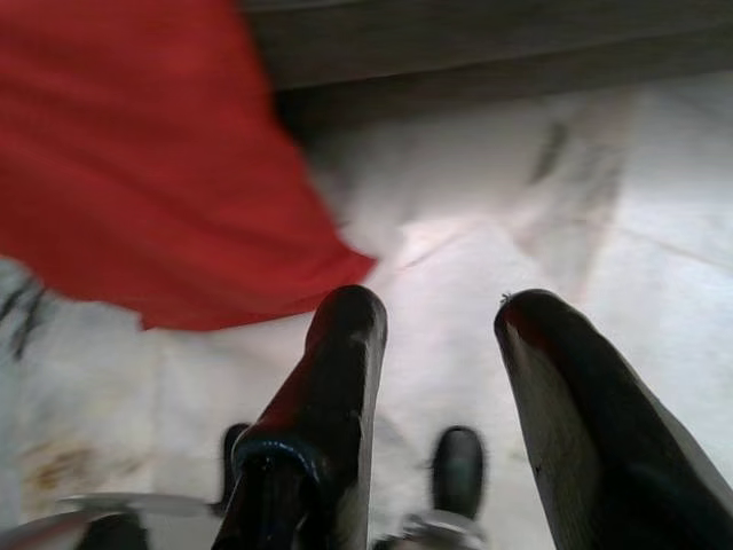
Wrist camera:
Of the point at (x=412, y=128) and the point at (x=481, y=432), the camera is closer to the point at (x=481, y=432).
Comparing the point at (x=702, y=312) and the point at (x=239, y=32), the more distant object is the point at (x=702, y=312).
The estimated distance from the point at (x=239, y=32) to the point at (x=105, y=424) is twenty-seven inches.
